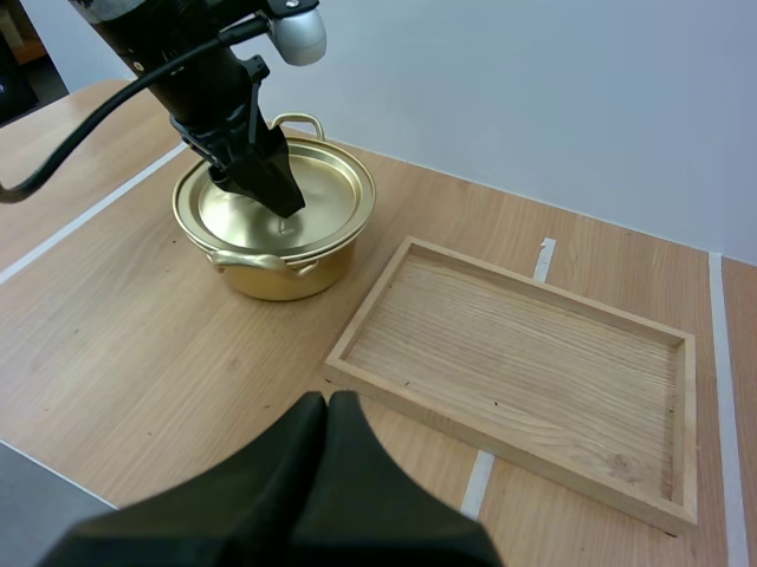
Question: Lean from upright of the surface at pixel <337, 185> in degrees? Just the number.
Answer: 81

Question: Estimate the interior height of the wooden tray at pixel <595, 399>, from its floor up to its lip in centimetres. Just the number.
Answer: 1.5

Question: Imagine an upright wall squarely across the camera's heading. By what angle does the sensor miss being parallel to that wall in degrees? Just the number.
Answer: 48

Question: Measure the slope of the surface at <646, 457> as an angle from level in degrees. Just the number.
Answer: 1

